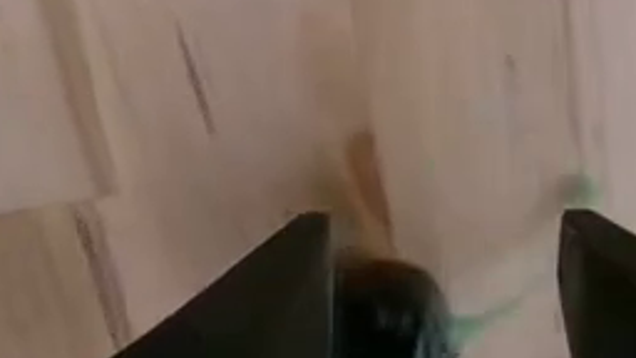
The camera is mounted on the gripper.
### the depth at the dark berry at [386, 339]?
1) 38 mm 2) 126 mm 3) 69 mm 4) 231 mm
2

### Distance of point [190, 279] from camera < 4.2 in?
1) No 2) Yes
1

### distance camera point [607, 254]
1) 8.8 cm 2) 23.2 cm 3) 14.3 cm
1

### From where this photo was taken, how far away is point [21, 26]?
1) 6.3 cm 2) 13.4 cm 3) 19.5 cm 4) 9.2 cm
2

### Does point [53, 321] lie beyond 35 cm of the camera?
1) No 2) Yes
1

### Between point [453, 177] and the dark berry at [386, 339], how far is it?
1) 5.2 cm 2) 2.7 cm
2

